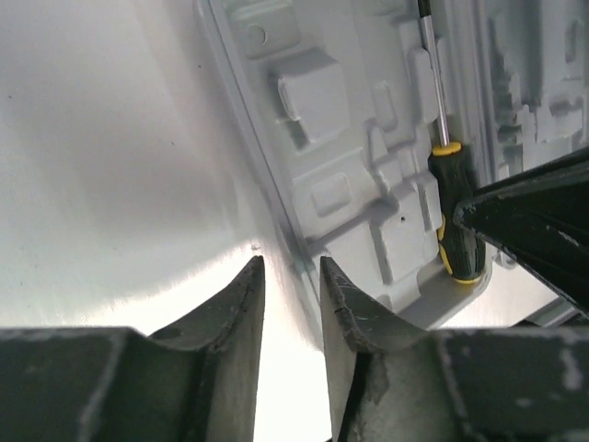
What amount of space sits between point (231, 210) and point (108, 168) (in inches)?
2.01

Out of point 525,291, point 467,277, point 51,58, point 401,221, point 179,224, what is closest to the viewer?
point 51,58

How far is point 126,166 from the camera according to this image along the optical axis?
0.442 ft

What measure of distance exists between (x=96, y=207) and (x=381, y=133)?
5.16 inches

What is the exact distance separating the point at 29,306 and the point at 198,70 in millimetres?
109

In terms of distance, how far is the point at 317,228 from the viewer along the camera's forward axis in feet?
0.570

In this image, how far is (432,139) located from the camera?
0.188 meters

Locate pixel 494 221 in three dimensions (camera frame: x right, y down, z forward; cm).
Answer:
(9.6, 0.0, 17.2)

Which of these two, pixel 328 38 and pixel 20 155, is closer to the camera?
pixel 20 155

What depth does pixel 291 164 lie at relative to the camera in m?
0.157

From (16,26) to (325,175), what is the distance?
0.123 m

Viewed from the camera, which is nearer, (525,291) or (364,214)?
(364,214)

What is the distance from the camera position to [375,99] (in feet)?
0.564

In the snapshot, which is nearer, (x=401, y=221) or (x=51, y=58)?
(x=51, y=58)

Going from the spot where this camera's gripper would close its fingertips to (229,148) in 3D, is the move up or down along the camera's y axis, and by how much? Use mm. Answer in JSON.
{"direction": "up", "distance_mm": 49}

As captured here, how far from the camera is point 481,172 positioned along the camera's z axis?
19.7cm

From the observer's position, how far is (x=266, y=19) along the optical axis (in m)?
0.141

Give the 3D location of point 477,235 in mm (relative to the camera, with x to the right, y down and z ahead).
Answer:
(93, 7, 184)

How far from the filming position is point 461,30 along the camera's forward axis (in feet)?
0.552

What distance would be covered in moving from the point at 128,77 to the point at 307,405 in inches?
7.57

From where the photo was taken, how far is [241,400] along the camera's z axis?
8.0 cm

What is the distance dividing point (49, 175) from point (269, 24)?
0.327 ft

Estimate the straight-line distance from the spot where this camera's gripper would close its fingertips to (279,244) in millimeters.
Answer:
27

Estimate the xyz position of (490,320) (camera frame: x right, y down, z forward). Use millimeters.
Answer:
(153, 78, 280)

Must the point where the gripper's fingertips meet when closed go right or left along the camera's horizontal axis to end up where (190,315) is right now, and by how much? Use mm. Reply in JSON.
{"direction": "left", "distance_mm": 24}

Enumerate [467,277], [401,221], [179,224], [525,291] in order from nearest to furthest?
[179,224] → [401,221] → [467,277] → [525,291]

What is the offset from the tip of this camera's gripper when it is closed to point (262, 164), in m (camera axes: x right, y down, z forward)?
(-0.012, -0.042, -0.004)
